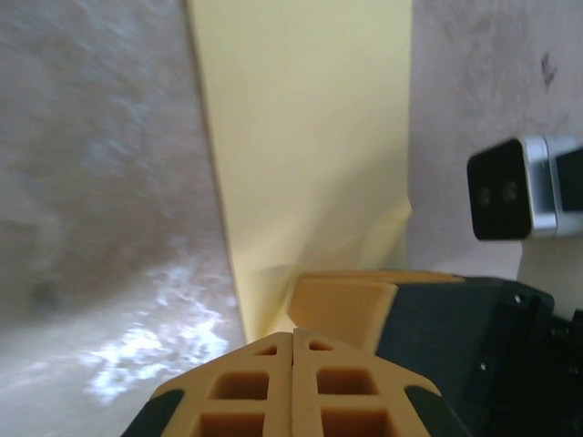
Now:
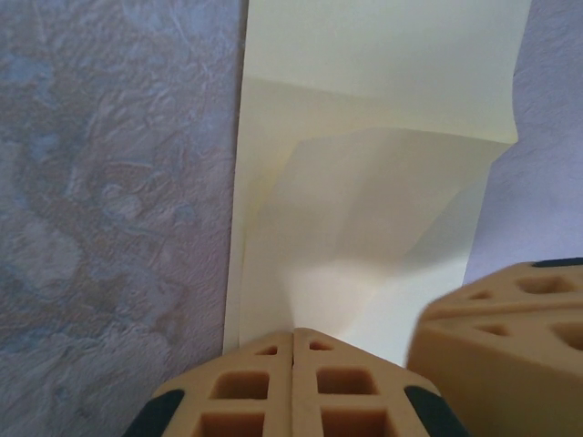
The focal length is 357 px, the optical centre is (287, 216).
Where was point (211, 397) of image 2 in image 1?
on the gripper
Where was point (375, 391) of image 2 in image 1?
on the gripper
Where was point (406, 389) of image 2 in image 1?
on the gripper
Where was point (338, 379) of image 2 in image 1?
on the gripper
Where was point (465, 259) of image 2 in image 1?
hidden
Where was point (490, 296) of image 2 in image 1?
moved
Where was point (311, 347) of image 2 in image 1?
on the gripper
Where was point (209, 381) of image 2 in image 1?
on the gripper
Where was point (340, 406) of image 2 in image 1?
on the gripper
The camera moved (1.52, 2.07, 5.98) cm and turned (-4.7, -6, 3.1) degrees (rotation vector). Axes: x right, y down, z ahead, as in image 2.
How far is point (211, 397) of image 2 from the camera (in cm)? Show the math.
Match in image 1: it moves with the camera, so can't triangulate
Estimated depth ≈ 6.4 cm
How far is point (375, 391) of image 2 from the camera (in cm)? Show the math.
Match in image 1: it moves with the camera, so can't triangulate
Estimated depth ≈ 6.3 cm
